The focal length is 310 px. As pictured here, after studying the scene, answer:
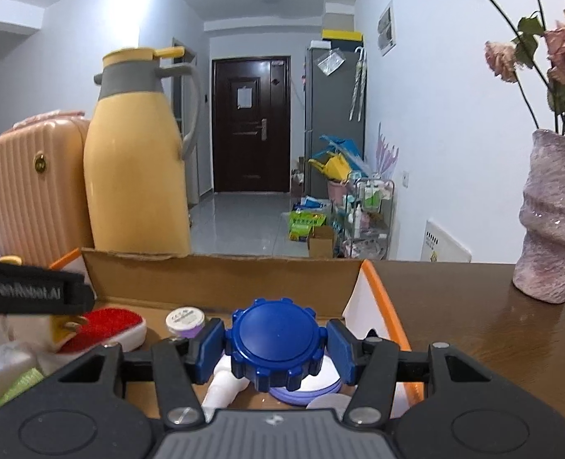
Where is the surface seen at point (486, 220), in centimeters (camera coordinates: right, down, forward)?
(66.4, -4.1, 85.0)

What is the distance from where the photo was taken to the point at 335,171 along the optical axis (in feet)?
8.15

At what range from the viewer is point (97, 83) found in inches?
13.05

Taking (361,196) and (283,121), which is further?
(283,121)

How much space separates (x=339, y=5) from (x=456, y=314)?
375.5 centimetres

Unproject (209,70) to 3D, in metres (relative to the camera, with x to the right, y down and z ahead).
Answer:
(-1.085, -2.439, 4.163)

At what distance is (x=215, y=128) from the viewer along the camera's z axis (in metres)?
4.46

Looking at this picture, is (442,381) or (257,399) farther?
(257,399)

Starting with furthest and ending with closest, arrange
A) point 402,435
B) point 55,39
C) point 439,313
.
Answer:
1. point 55,39
2. point 439,313
3. point 402,435

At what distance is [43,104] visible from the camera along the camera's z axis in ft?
7.45

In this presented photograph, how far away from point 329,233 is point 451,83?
52.89 inches

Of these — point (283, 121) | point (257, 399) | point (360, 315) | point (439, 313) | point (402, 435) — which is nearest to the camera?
point (402, 435)

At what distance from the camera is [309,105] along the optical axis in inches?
106.76

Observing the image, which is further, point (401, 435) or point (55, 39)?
point (55, 39)

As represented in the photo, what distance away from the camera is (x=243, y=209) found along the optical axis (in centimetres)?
381.6

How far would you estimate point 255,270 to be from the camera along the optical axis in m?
0.30

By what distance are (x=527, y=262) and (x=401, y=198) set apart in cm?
144.9

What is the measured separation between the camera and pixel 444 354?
7.9 cm

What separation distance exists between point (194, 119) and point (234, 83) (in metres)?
4.46

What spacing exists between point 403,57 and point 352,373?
6.313ft

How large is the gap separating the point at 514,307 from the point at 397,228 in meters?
1.53

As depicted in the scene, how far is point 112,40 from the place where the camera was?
210.1 centimetres

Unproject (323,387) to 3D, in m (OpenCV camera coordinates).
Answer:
(0.031, 0.118, 0.209)
